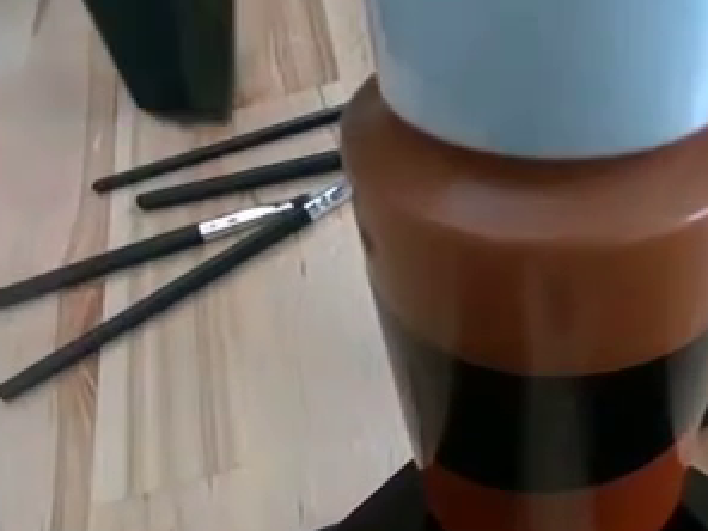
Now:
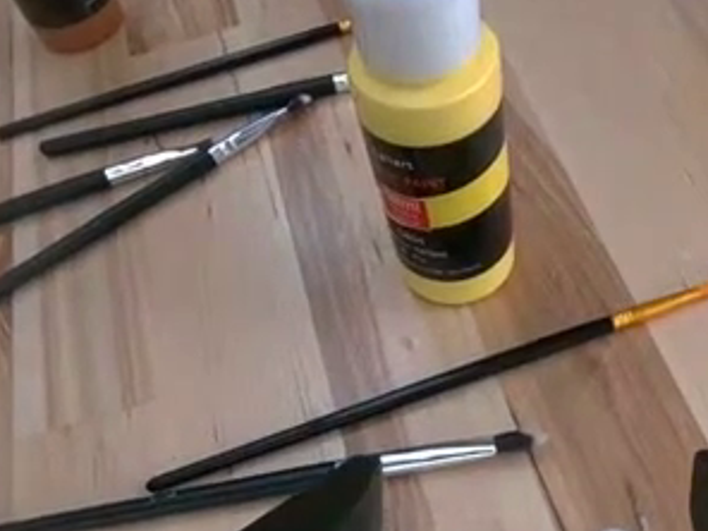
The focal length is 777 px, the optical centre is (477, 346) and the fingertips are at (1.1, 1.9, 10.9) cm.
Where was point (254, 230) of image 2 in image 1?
[349, 289]
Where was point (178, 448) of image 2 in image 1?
[259, 526]
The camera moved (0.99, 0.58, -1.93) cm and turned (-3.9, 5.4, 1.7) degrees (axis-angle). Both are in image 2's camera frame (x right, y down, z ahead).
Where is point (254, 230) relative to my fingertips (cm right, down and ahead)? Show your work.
In image 1: (349, 289)
Lens distortion: small
Without the rotation = (349, 289) rotated by (3.9, -5.4, -1.7) degrees = (269, 239)
Parallax in x = 269 - 254 = 15 px
Pixels from centre = 269 - 477 = -208 px
Depth = (focal length * move right - pixels from centre * move ahead) / parallax = (777 * 0.99 - (-208) * (-1.93)) / 15 = (769.23 - 401.44) / 15 = 367.79 / 15 = 24.5 cm
Right of the camera = (x - centre x) * depth / focal length = (254 - 477) * 24.5 / 777 = -7.0 cm
Down from the camera = (y - centre y) * depth / focal length = (230 - 346) * 24.5 / 777 = -3.7 cm
From the fingertips = (right, down, depth) - fingertips = (-7.0, -3.7, 24.5) - (1.1, 1.9, 10.9) = (-8.1, -5.6, 13.6) cm
If I closed now, would that point be between the fingertips? no
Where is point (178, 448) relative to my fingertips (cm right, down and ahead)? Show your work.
In image 1: (259, 526)
Lens distortion: small
Without the rotation = (259, 526) rotated by (3.9, -5.4, -1.7) degrees = (186, 483)
Parallax in y = 483 - 448 = 35 px
Pixels from centre = 483 - 346 = 137 px
Depth = (focal length * move down - pixels from centre * move ahead) / parallax = (777 * 0.58 - 137 * (-1.93)) / 35 = (450.66 - (-264.41)) / 35 = 715.07 / 35 = 20.4 cm
Right of the camera = (x - centre x) * depth / focal length = (178 - 477) * 20.4 / 777 = -7.9 cm
Down from the camera = (y - centre y) * depth / focal length = (448 - 346) * 20.4 / 777 = 2.7 cm
From the fingertips = (right, down, depth) - fingertips = (-7.9, 2.7, 20.4) - (1.1, 1.9, 10.9) = (-9.0, 0.8, 9.5) cm
If I closed now, would that point be between the fingertips? no
